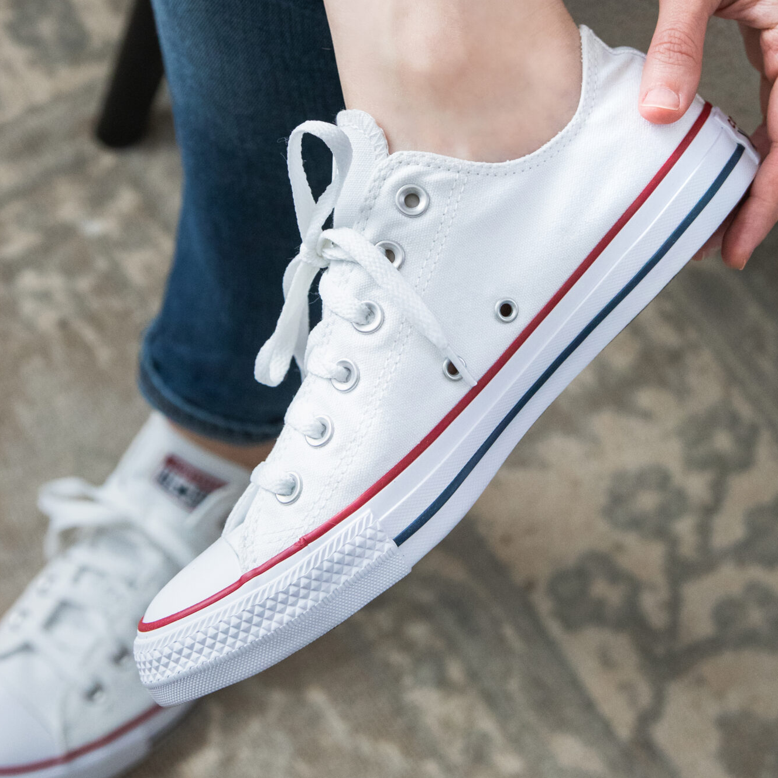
Width of the white sneaker located at (434, 352) please. In inches, please. Just the number.
4.4
How wide should I open the fingers to get around the white canvas upper located at (437, 307)? In inches, please. Just the number.
3.5
How much distance lies between the white sneaker located at (434, 352) and the white canvas upper located at (437, 307), point to point? In inches, please. Just the number.
0.6
How long is the white sneaker located at (434, 352) please? In inches, please. Just the number.
10.3
